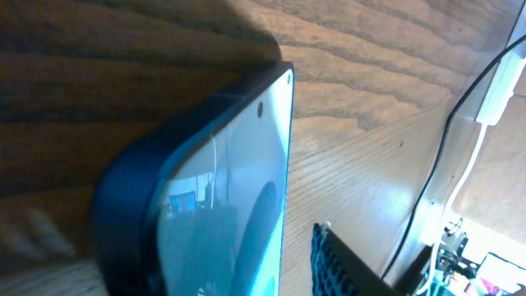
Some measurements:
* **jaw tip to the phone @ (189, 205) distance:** 44 mm.
